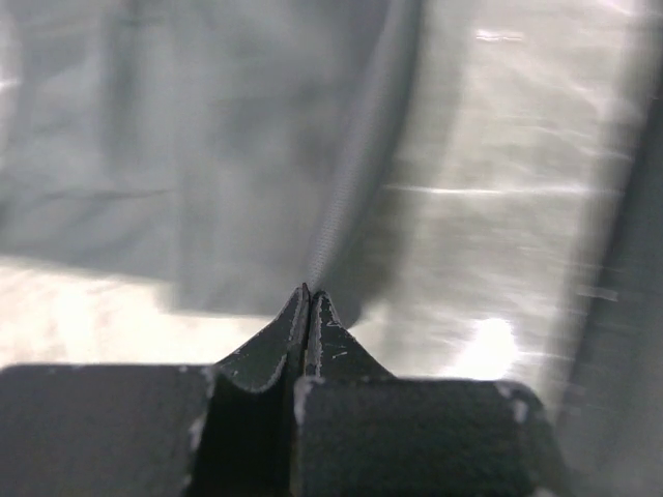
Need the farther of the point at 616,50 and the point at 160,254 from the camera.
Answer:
the point at 160,254
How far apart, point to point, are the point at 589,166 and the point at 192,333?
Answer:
25.4 centimeters
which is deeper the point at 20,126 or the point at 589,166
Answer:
the point at 20,126
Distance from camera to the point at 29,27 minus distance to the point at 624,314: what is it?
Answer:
9.5 centimeters
